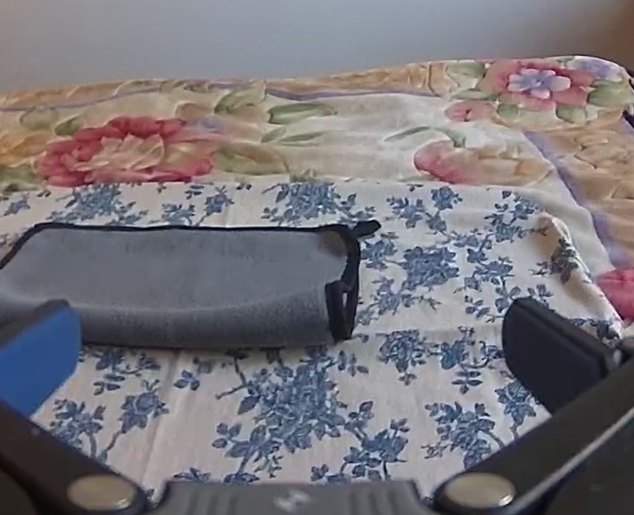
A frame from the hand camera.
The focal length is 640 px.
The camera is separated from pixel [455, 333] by 16.9 inches.
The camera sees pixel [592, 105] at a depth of 35.6 inches.
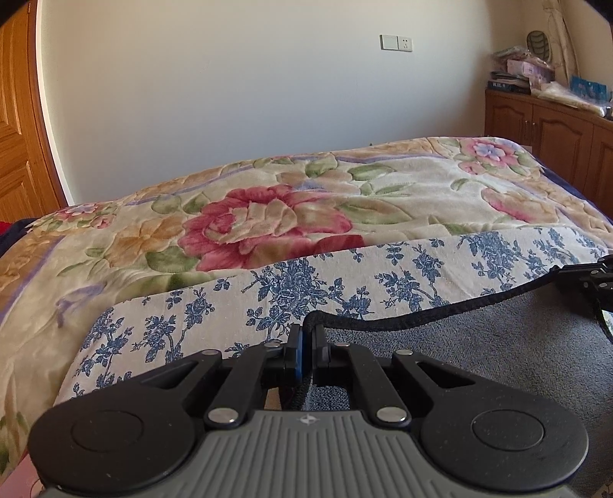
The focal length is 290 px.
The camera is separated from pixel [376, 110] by 50.3 inches.
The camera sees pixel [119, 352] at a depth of 8.3 inches.
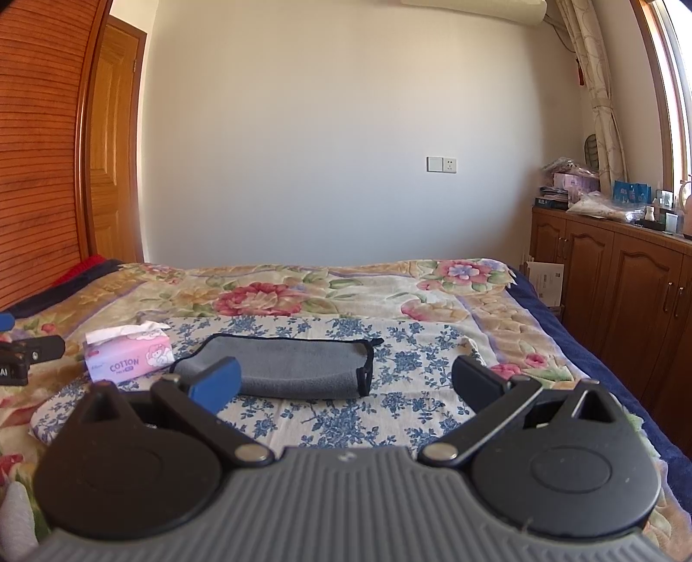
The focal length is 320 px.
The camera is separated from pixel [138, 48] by 54.9 inches.
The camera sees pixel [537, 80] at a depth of 56.2 inches.
